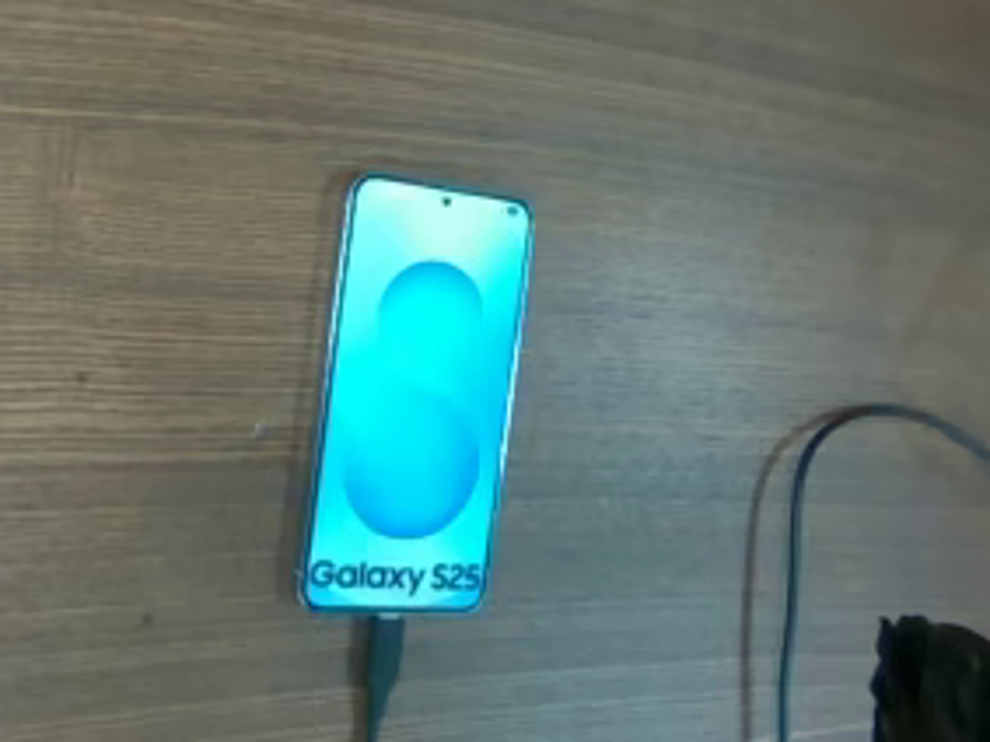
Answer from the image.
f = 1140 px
Based on the photo, the length of the phone is estimated at 14.5 centimetres.
